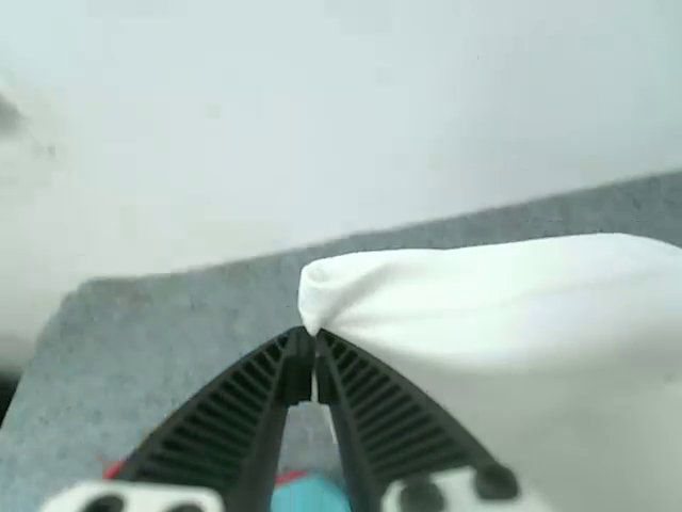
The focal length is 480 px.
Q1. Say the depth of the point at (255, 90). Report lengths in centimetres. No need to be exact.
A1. 39 cm.

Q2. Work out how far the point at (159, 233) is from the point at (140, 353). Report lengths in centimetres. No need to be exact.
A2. 13 cm.

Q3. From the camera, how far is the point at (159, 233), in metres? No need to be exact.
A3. 0.51 m.

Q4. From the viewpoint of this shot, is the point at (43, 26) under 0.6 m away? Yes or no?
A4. Yes.

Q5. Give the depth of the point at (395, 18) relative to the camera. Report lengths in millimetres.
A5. 351 mm.

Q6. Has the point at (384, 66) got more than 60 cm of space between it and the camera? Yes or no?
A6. No.

